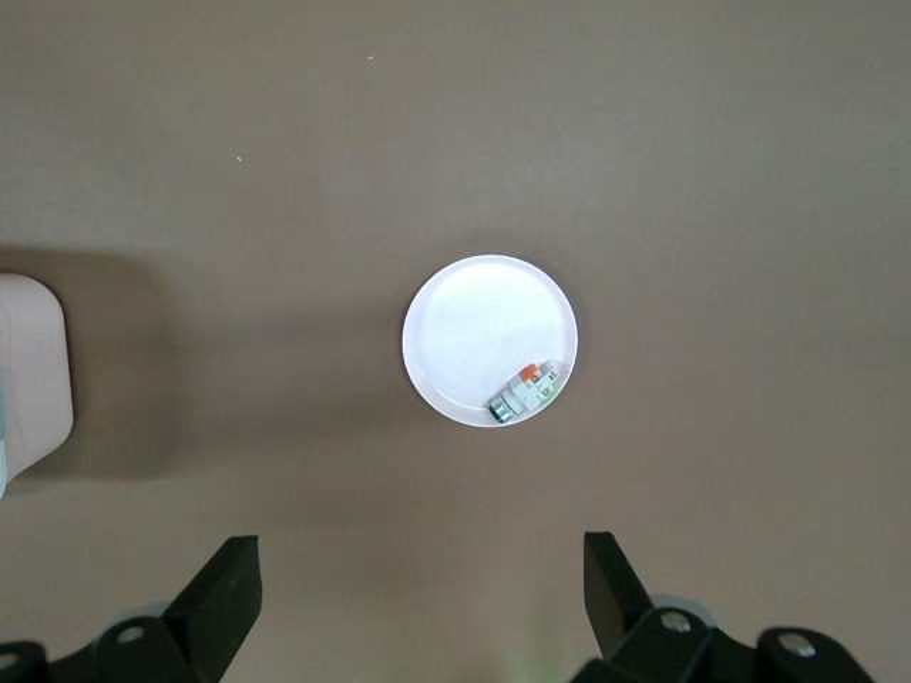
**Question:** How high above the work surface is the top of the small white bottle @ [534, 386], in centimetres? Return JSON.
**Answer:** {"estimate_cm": 3.7}

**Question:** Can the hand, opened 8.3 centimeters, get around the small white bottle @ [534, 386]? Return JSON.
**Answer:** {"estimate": true}

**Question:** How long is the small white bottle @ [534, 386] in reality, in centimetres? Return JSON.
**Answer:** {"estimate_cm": 8.9}

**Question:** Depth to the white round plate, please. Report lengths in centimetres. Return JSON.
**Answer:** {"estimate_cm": 59.3}

